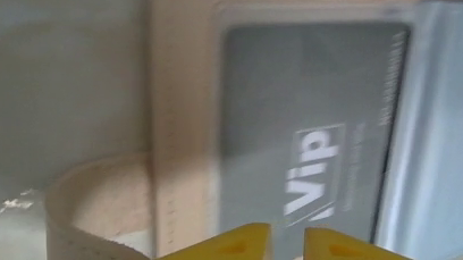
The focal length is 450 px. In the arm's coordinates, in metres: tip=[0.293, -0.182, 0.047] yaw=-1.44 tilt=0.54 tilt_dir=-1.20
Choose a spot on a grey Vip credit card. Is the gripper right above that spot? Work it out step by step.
Grey Vip credit card: at (304, 115)
Going straight down, the gripper lands at: (236, 187)
Gap right in the image: about 0.018 m
Gap up in the image: about 0.018 m
Image right, in the arm's axes = (cos(yaw), sin(yaw)) = (cos(-1.44), sin(-1.44)) = (0.130, -0.991)
Image up, in the arm's axes = (-sin(yaw), cos(yaw)) = (0.991, 0.130)
Move = gap right * image right + gap up * image up = 0.018 * (0.130, -0.991) + 0.018 * (0.991, 0.130) = (0.020, -0.015) m
New position = tip + move = (0.293, -0.182) + (0.020, -0.015) = (0.313, -0.197) m
Distance to move = sqrt(0.020^2 + (-0.015)^2) = 0.025 m
Lined up (within 0.02 m)? 0.025 >= 0.02, so no
